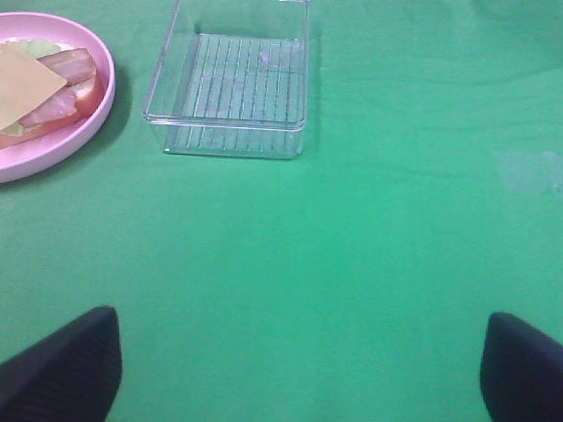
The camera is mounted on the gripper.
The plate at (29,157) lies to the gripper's left.
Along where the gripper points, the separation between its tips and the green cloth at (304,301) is 21.4 cm.
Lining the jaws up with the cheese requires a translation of 23.7 cm to the left and 2.8 cm up.
